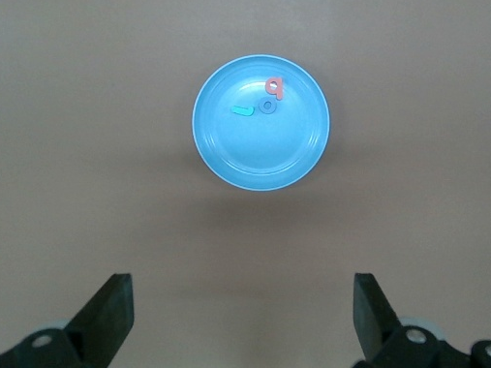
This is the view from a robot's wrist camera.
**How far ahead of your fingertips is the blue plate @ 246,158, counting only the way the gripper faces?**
15.9 in

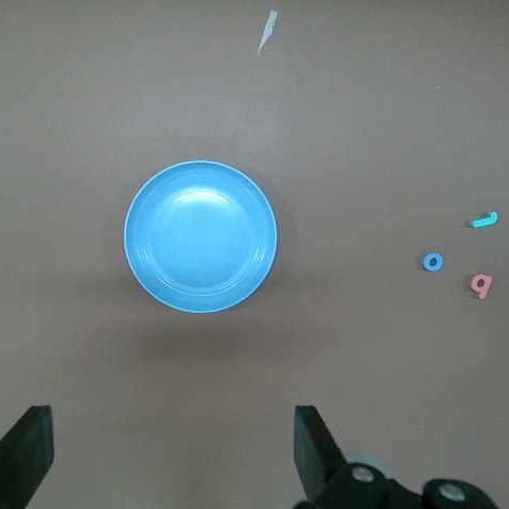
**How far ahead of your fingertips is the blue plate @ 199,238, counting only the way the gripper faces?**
15.4 in

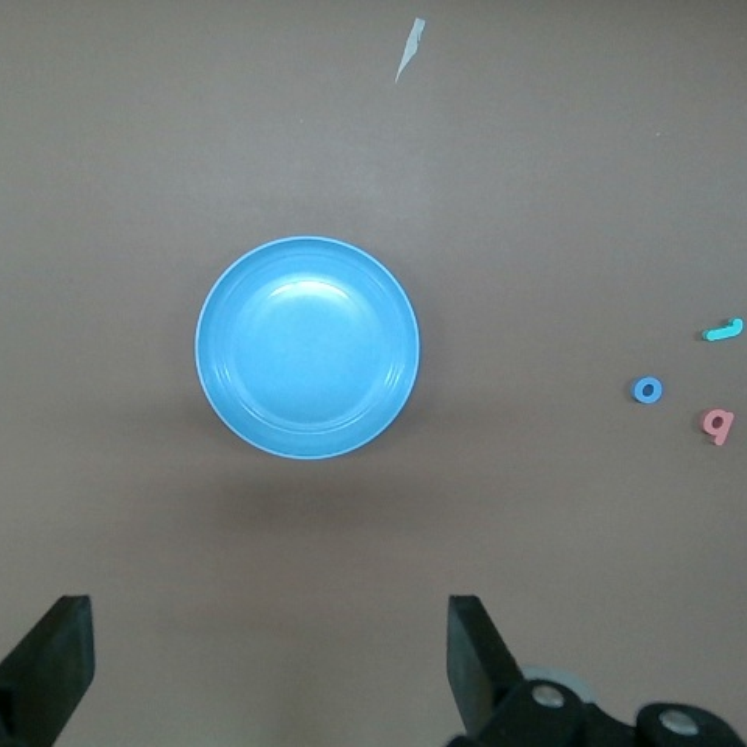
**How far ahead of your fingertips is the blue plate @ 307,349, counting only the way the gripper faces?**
15.4 in

